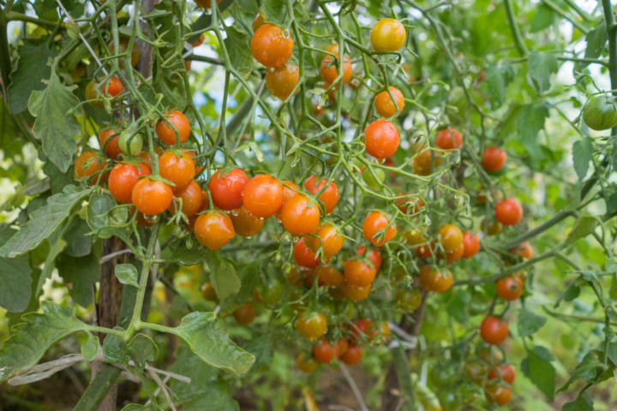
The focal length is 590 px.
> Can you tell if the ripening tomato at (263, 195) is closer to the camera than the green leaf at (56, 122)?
Yes
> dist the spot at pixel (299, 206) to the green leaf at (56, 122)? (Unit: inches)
6.9 in
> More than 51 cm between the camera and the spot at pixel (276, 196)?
No
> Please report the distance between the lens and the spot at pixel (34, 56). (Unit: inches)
17.5 in
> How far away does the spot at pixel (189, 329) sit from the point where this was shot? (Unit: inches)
13.3 in
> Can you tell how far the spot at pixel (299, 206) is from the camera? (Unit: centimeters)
33.6 cm
